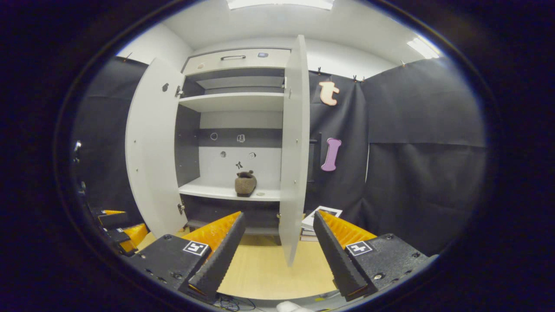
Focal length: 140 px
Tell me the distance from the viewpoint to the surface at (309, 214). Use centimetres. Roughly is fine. 77 cm
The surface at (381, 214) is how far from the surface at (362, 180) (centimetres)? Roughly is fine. 41 cm
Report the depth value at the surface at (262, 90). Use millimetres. 704 mm
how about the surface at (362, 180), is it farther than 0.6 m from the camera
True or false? True
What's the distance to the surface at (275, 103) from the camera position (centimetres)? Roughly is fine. 58 cm
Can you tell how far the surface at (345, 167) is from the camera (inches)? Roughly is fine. 42 in
